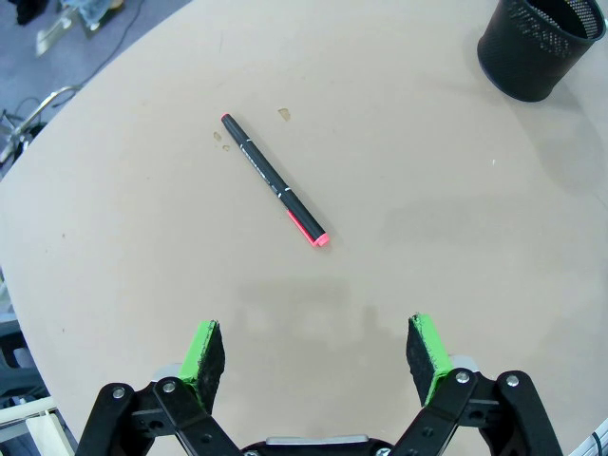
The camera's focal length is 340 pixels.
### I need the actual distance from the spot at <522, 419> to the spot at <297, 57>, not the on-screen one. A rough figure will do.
0.29 m

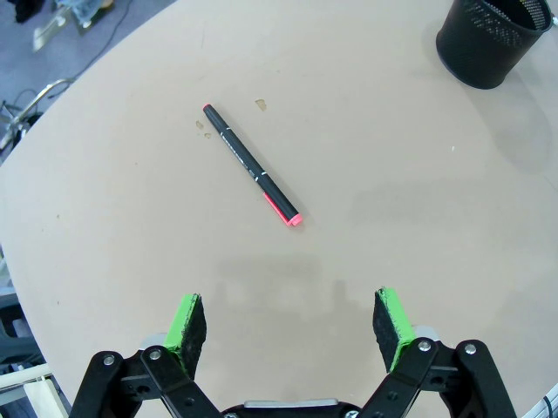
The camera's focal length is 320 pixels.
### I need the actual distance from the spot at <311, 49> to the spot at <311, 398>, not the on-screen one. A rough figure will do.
0.31 m

